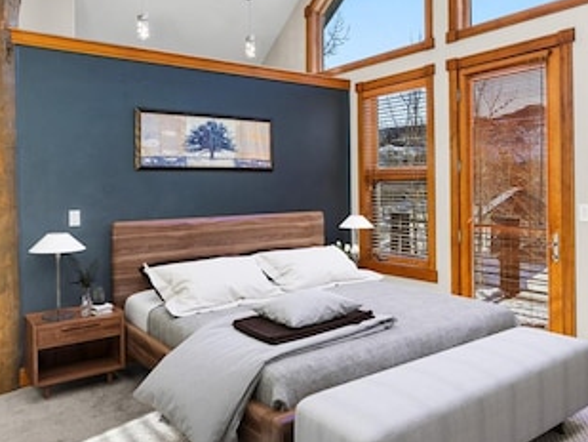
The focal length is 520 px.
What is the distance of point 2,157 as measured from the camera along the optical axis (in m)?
3.73

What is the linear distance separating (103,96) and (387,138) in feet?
8.40

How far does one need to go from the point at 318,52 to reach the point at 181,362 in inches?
166

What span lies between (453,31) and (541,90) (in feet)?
3.25

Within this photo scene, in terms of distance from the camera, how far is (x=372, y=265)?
5.28 metres

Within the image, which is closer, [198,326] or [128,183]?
[198,326]

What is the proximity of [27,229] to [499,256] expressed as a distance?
3.51 metres

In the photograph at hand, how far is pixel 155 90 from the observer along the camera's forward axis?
4316mm

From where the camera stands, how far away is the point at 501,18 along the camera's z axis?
3.86 m

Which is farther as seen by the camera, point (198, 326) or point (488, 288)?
point (488, 288)

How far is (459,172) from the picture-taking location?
4301mm

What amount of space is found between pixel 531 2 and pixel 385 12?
1701mm

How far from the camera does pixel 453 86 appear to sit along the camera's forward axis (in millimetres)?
4280

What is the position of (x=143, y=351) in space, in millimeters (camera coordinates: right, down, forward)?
(-970, 850, 3675)

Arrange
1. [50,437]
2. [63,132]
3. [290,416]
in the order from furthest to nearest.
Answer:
1. [63,132]
2. [50,437]
3. [290,416]

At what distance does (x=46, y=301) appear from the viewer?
13.1ft

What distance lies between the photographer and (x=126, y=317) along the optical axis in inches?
157

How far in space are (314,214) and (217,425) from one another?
2.90 m

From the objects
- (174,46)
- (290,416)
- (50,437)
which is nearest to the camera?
(290,416)

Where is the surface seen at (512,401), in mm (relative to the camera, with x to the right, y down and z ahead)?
(1026, 828, 2399)

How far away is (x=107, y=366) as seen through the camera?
12.6ft

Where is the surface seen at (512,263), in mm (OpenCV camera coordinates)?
(1735, 329, 3987)

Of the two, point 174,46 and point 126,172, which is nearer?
point 126,172
